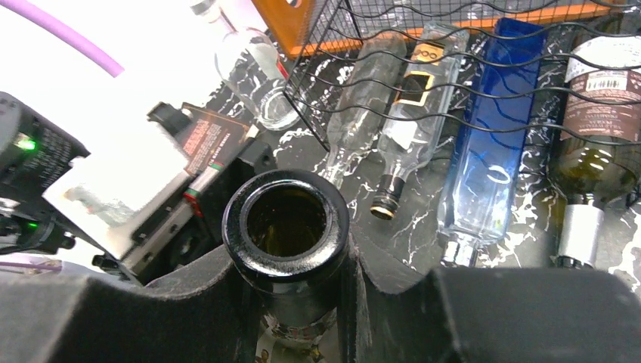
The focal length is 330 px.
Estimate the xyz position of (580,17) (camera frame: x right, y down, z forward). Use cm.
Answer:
(34.8, -22.4, 43.4)

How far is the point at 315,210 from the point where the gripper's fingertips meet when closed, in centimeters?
6.7

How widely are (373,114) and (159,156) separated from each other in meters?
0.35

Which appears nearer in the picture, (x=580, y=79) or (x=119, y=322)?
(x=119, y=322)

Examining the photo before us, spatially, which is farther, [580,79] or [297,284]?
[580,79]

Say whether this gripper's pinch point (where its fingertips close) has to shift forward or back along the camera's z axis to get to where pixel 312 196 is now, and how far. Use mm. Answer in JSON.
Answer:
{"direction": "back", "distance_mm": 70}

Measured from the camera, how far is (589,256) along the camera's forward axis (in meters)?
0.29

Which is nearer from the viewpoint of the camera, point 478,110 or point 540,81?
point 478,110

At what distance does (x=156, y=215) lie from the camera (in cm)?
17.9

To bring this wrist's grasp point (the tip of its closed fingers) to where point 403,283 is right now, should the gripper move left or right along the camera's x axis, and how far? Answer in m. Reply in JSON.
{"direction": "right", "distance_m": 0.026}

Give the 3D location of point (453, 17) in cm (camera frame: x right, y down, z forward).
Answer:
(21.9, -27.6, 53.5)

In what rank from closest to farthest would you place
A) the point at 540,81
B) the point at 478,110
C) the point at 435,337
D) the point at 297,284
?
the point at 435,337, the point at 297,284, the point at 478,110, the point at 540,81

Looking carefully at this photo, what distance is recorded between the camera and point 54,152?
17.5 centimetres

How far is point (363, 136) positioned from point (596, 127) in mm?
249

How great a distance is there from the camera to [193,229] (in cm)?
20.7

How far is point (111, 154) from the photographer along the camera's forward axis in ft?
0.43

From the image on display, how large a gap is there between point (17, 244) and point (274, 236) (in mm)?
234

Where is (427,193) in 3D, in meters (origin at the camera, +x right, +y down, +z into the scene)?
(0.139, 0.011, 0.427)

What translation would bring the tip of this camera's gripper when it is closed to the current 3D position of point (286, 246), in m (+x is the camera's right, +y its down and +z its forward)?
(-0.003, 0.002, -0.048)

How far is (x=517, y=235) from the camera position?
36.8 cm

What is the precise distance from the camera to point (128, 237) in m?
0.17

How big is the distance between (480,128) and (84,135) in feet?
2.19

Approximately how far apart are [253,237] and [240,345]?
0.104 ft

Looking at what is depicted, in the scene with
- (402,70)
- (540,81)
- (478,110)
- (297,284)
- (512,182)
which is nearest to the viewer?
(297,284)

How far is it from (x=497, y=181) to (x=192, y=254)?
0.968 feet

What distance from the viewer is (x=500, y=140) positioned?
1.137 feet

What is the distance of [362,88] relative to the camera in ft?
1.51
